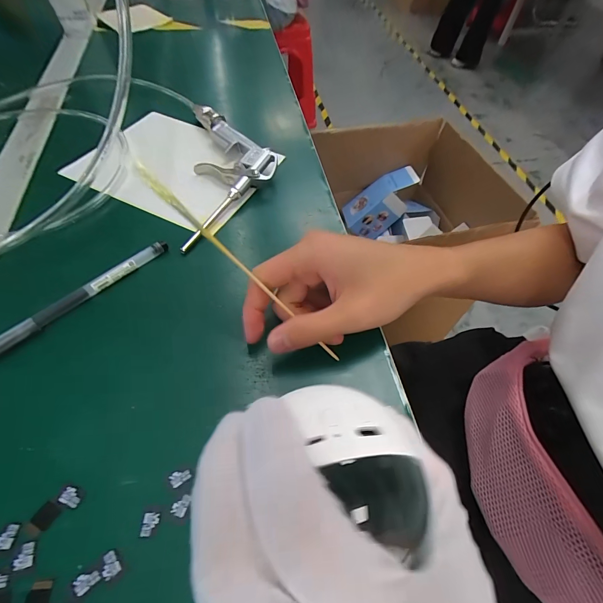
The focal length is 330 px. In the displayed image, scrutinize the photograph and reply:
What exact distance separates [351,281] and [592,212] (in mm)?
256

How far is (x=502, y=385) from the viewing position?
348 millimetres

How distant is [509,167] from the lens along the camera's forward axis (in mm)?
1739

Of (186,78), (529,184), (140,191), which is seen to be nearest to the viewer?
(140,191)

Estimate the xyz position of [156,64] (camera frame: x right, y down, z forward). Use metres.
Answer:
(-0.281, -0.460, 0.637)

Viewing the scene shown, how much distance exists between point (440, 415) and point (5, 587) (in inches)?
15.35

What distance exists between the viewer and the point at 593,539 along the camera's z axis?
0.849 feet

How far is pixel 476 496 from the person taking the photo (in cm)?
34.0

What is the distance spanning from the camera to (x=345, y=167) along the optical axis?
962 mm

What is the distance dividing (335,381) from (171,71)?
0.719m

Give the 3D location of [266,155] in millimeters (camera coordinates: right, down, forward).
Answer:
(-36, -153, 343)

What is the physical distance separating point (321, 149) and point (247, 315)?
78.2 centimetres

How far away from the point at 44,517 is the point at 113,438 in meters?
0.048

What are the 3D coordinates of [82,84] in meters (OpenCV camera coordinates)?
(-0.302, -0.299, 0.452)

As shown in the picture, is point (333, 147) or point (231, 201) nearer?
point (231, 201)

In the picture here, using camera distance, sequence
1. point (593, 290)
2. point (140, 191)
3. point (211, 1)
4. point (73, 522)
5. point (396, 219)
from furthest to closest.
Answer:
point (396, 219)
point (211, 1)
point (140, 191)
point (593, 290)
point (73, 522)

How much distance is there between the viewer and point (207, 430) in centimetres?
21.0

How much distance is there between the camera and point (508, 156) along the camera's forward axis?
1.784 metres

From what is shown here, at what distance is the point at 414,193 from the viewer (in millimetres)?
1092

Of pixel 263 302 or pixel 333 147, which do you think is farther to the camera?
pixel 333 147

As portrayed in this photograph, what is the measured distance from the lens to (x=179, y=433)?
0.207m

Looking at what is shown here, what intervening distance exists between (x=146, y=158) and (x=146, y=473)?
343 millimetres

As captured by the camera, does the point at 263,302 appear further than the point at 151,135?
No
